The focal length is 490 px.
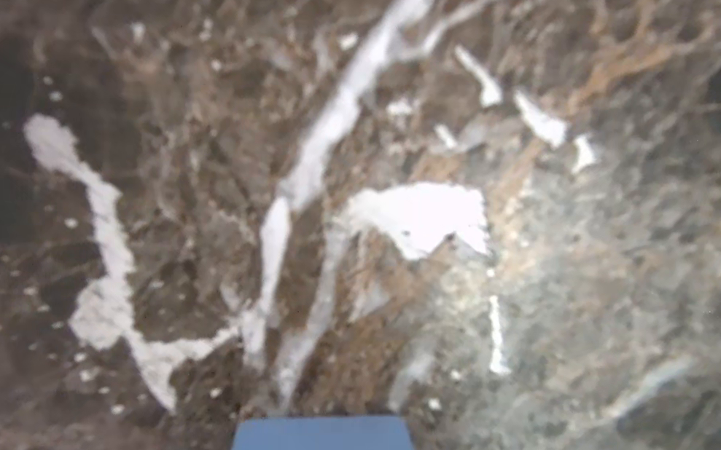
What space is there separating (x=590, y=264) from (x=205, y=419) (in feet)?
0.23

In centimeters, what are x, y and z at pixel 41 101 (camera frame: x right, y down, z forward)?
(-4.5, -1.6, 6.9)

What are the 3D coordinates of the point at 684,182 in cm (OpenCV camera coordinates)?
(5.0, -0.5, 8.1)

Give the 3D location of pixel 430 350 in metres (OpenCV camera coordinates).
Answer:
(0.012, 0.021, 0.083)

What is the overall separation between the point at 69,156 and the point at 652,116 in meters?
0.09

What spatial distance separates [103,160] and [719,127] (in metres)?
0.09

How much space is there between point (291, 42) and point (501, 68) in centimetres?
3.0

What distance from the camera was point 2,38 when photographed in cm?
6.7

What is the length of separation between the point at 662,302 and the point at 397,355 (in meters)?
0.04

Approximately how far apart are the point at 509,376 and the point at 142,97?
72mm

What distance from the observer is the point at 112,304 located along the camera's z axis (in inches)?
2.98

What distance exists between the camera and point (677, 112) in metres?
0.08

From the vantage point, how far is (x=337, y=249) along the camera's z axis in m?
0.08

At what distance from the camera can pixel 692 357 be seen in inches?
3.45

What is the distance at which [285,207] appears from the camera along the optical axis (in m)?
0.07

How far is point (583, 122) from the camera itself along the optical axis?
7.7 cm

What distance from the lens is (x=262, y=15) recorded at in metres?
0.07

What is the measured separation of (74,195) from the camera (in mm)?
72
